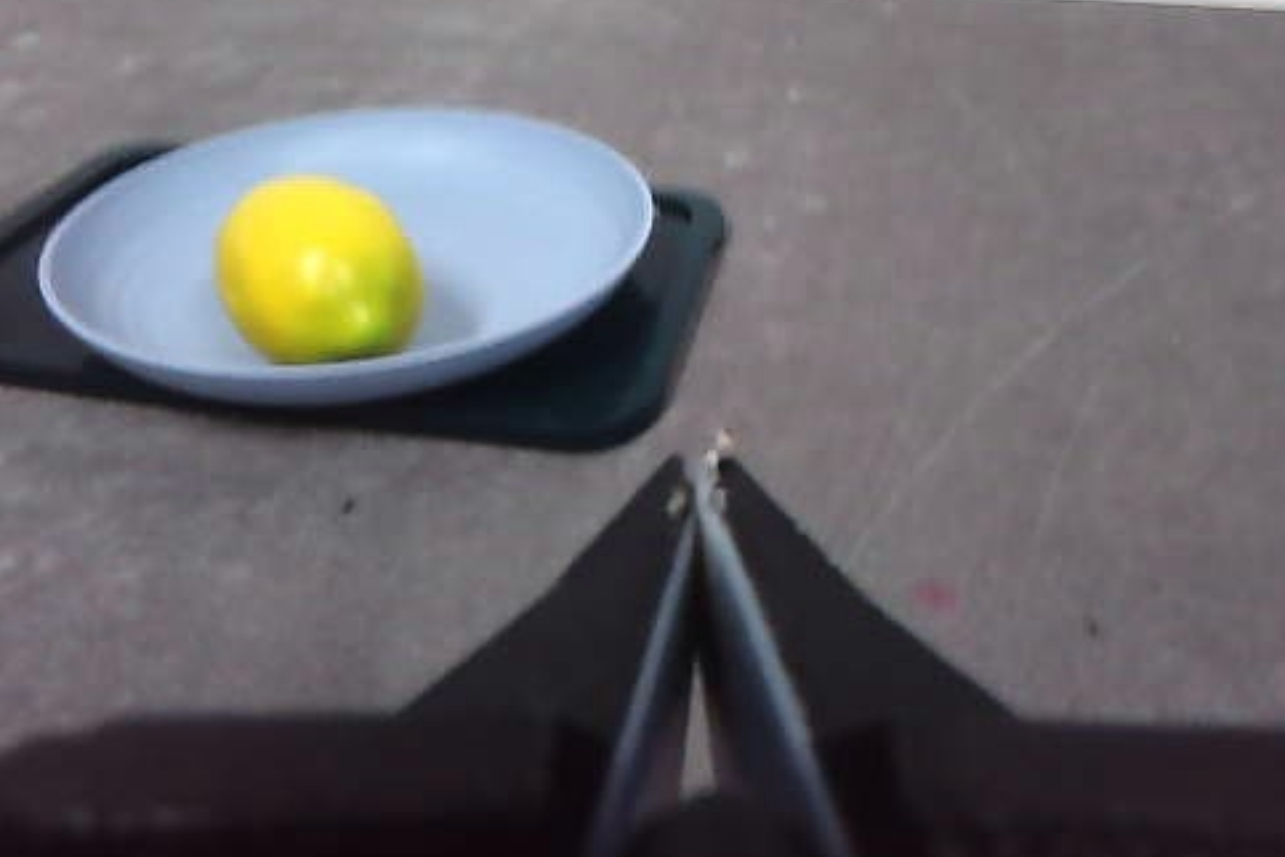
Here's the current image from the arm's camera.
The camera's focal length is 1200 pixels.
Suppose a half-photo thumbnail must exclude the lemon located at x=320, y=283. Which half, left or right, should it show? Right.
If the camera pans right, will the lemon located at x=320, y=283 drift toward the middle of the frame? No.
